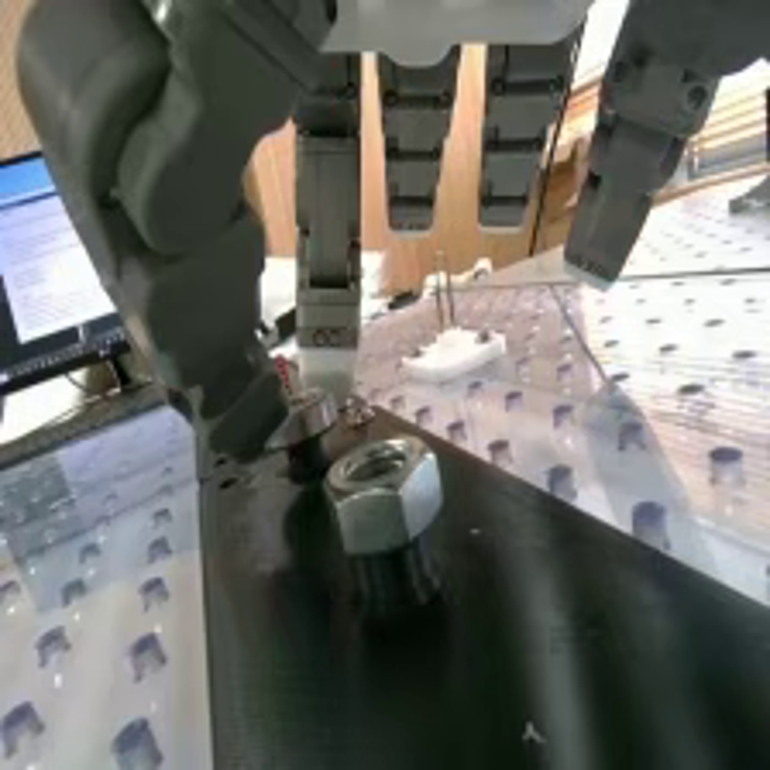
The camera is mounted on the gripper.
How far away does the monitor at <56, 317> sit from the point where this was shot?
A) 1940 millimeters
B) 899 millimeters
B
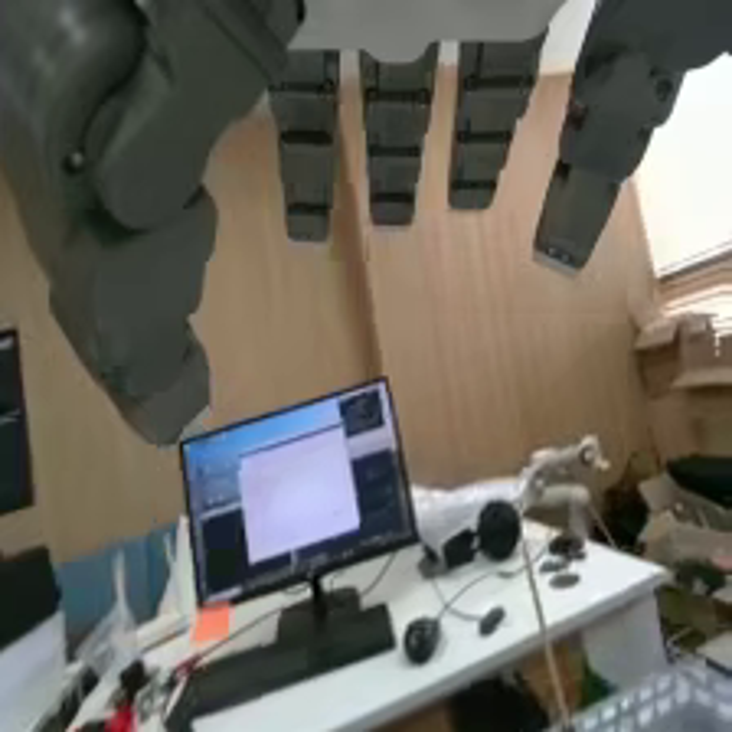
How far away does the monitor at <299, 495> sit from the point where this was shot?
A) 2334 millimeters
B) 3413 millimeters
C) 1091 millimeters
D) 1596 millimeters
C
